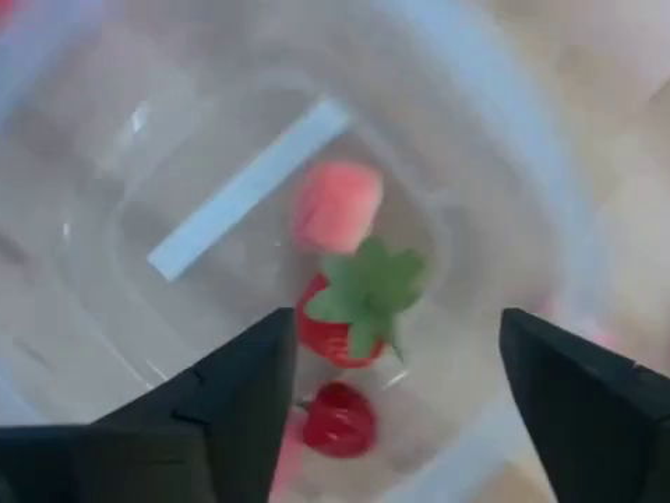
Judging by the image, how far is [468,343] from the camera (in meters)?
0.17

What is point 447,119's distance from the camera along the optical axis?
0.16m

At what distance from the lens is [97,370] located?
183 mm

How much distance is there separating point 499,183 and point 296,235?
0.08 m

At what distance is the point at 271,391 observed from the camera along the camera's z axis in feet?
0.27

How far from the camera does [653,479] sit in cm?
5.7

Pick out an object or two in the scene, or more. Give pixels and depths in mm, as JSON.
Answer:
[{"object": "strawberry", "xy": [349, 320], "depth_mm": 149}, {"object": "cherry", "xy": [338, 418], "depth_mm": 160}]

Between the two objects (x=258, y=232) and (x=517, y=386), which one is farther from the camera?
(x=258, y=232)

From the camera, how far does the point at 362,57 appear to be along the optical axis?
0.16m

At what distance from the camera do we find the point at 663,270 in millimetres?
161

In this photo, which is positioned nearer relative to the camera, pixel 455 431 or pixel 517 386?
pixel 517 386

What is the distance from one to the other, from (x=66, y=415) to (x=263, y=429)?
0.490 ft

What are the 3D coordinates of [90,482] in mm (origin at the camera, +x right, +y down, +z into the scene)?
(-19, 18, 37)

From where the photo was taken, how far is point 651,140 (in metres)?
0.15

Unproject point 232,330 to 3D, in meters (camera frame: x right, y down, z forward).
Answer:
(-0.038, 0.029, 0.173)

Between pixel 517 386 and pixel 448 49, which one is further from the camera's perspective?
pixel 448 49

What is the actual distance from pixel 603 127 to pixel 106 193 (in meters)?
0.18

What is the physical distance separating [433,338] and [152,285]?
0.351ft
